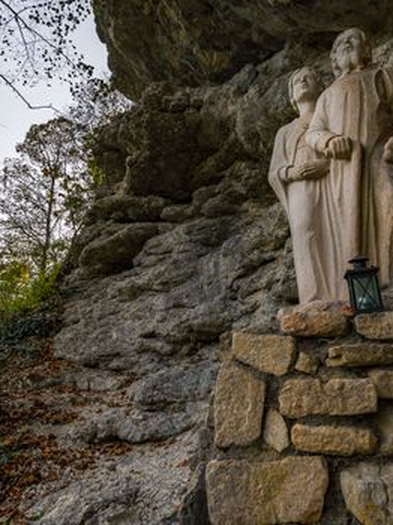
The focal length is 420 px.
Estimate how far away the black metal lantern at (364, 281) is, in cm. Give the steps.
Edge pixels: (359, 256), (366, 313)
True size ≈ 27.7 cm
Size in the image = √((366 − 359)² + (313 − 256)²) = 57 px
Distance = focal length × true size ÷ size in the image = 420 × 27.7 ÷ 57 = 204.1 cm
